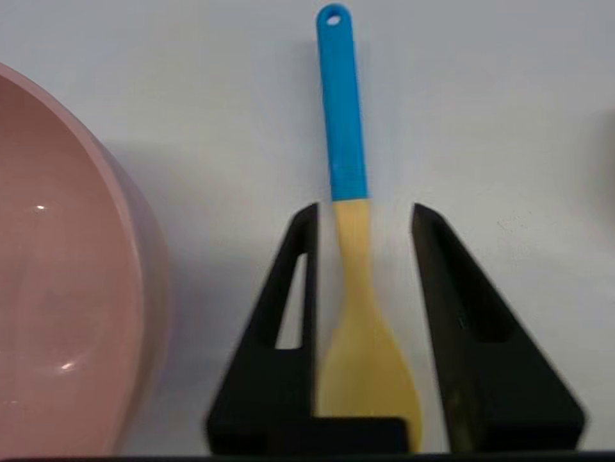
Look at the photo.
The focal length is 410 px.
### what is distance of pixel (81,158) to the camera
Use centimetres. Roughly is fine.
Roughly 15 centimetres

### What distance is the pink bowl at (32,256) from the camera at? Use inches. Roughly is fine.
Roughly 7 inches

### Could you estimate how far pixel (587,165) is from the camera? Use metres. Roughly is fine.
Roughly 0.17 metres

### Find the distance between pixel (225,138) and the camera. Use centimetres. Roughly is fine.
Roughly 19 centimetres

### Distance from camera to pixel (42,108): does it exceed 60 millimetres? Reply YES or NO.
YES

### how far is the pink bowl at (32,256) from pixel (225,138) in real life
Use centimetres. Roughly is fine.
Roughly 9 centimetres

